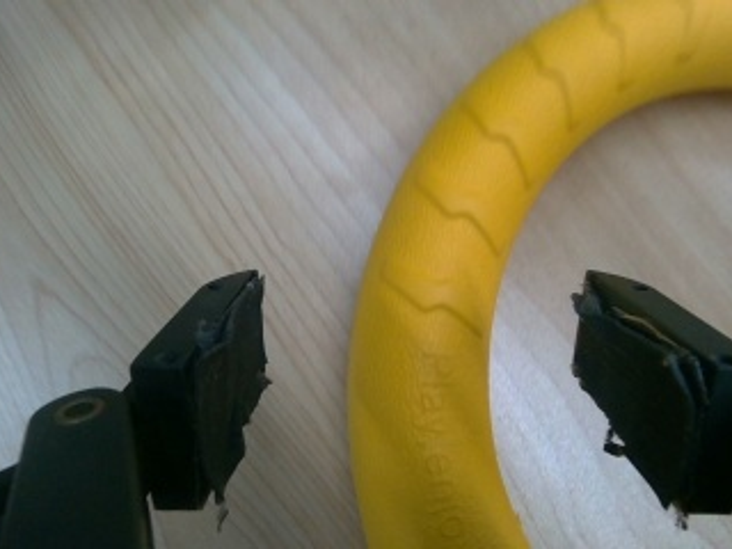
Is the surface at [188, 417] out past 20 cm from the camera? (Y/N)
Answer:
N
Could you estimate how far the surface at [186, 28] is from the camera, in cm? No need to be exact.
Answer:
19 cm
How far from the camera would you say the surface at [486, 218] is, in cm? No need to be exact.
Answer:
13 cm
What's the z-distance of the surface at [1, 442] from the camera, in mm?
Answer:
159 mm
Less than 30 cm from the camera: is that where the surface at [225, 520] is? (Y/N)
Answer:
Y
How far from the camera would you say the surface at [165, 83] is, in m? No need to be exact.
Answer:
0.19 m
